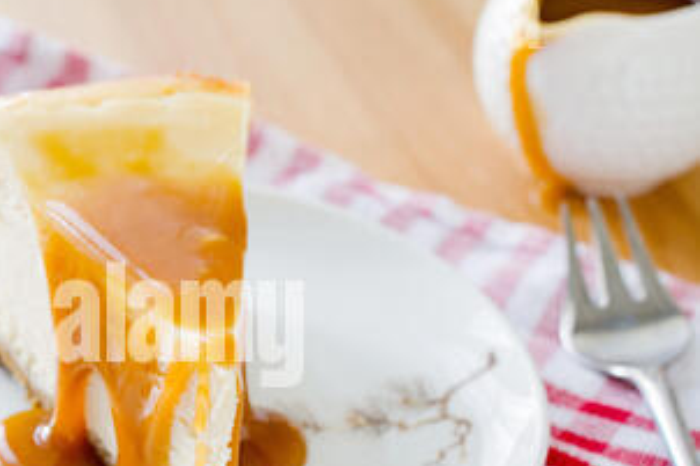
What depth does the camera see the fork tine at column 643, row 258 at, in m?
0.475 metres.

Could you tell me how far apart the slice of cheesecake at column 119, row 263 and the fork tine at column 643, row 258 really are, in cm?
14.9 centimetres.

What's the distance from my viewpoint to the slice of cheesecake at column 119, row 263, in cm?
39.4 centimetres.

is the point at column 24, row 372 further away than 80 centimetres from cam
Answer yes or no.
No.

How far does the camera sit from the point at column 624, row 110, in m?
0.480 metres.

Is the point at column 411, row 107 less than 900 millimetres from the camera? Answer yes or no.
Yes.

